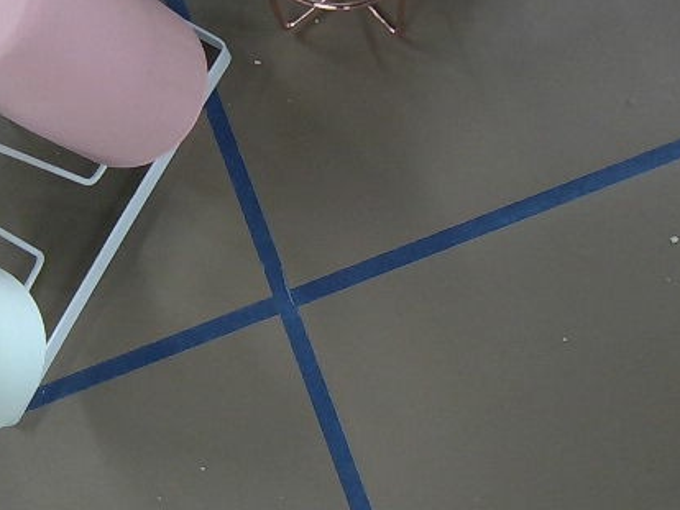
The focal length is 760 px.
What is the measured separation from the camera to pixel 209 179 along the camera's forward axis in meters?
0.408

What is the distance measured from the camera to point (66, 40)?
0.274 metres

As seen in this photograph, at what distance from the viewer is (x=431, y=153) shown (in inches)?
15.83

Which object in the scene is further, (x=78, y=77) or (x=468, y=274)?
(x=468, y=274)

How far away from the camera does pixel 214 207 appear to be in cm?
40.5

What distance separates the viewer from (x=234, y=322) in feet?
1.301

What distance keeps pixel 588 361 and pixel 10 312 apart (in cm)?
26.8

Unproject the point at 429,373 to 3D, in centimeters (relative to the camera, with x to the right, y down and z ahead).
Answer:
(4.5, 6.0, 38.7)

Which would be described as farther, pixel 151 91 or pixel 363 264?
pixel 363 264

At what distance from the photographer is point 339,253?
39.8 cm

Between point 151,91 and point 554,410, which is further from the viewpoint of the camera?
point 554,410

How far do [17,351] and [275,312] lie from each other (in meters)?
0.134

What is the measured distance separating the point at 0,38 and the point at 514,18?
0.859 feet

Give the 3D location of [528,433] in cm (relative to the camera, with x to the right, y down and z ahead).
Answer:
(9.4, 8.9, 37.9)

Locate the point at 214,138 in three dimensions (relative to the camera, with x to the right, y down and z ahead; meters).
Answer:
(-0.067, -0.063, 0.411)

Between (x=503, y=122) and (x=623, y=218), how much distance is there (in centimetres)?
8.0

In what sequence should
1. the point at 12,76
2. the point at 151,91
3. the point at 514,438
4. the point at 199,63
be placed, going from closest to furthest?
the point at 12,76 < the point at 151,91 < the point at 199,63 < the point at 514,438

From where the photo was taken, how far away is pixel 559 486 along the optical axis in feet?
1.230

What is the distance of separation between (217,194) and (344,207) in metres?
0.068

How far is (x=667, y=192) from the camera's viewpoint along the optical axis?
391 millimetres

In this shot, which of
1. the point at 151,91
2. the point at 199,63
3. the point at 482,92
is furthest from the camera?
the point at 482,92

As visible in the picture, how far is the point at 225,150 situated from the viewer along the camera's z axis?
1.343 feet

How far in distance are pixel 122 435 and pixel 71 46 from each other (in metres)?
0.204
